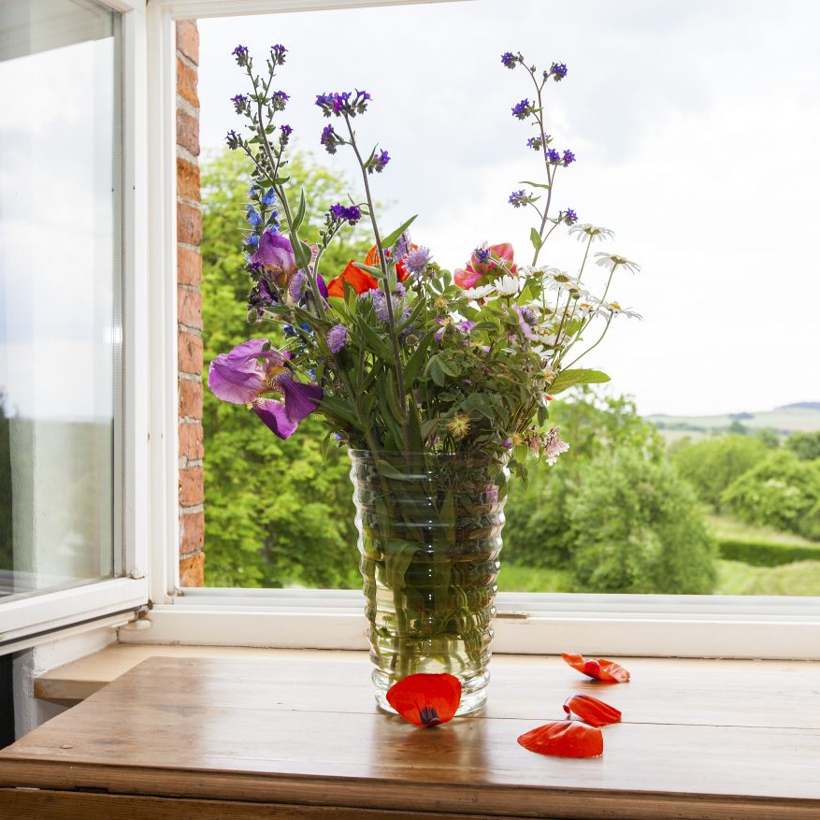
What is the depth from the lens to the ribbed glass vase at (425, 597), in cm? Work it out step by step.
Edges: (393, 451), (393, 713)
Real span across the view ≈ 31.5 cm
Apparent span = 713 - 451 = 262 px
Focal length ≈ 820 px
Distance from the camera = focal length × real span / apparent span = 820 × 31.5 / 262 = 98.6 cm
